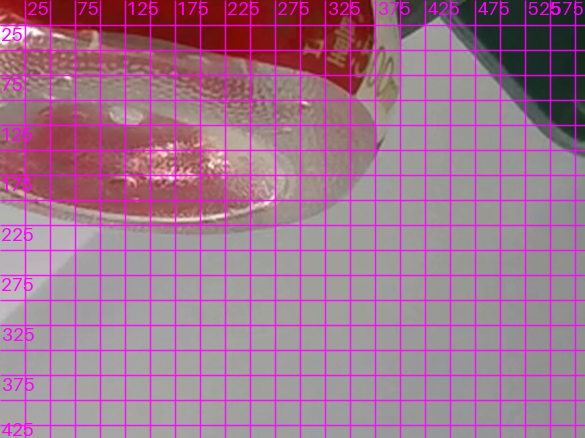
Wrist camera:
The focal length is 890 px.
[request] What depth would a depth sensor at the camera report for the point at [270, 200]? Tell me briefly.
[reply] About 4.7 inches.
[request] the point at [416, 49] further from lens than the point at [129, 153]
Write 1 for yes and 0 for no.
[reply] 1
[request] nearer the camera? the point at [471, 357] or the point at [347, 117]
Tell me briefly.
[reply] Looks like the point at [347, 117].
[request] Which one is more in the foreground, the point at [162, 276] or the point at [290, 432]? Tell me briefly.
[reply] Looks like the point at [290, 432].
